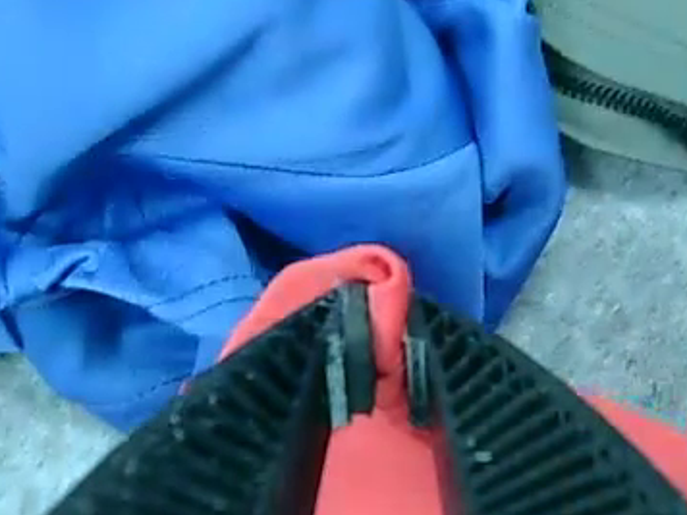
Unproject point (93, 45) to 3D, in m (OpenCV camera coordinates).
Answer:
(-0.040, -0.034, 0.143)

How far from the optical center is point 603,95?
207 mm

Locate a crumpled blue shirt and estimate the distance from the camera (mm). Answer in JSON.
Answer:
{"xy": [149, 43], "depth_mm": 143}

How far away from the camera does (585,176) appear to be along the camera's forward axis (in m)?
0.22

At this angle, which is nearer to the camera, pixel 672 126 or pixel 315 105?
pixel 315 105

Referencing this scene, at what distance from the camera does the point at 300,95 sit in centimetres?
15.4

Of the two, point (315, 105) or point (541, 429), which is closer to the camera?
point (541, 429)

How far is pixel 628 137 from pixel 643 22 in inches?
1.13

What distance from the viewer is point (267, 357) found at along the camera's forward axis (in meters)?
0.11

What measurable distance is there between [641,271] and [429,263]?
7.7 centimetres

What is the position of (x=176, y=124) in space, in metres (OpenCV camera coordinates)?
(-0.029, -0.023, 0.154)

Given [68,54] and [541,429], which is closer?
[541,429]

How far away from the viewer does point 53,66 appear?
5.65 inches

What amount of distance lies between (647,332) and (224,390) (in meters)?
0.15

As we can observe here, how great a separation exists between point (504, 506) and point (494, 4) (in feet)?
0.38

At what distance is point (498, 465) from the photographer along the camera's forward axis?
9.3 centimetres

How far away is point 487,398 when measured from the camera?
0.337 ft

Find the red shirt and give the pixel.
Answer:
(381, 487)

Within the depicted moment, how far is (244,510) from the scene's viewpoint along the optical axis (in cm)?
8.9
